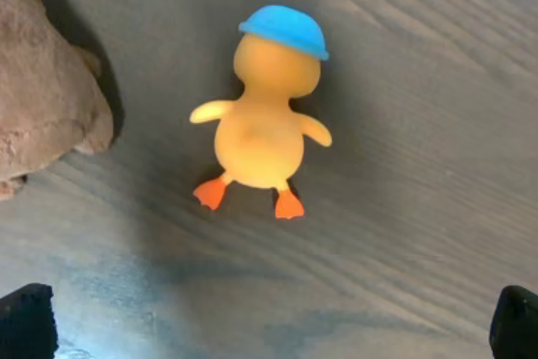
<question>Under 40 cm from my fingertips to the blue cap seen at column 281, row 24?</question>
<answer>Yes.</answer>
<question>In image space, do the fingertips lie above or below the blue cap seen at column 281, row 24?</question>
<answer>Below.</answer>
